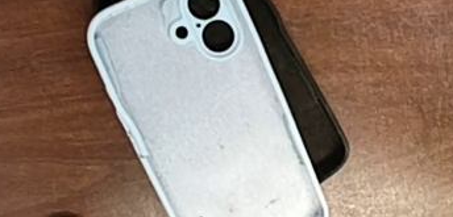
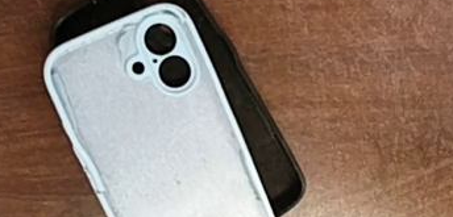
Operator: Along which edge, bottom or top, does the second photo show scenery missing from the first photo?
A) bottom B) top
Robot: B
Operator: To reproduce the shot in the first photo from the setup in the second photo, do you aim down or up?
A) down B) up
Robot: A
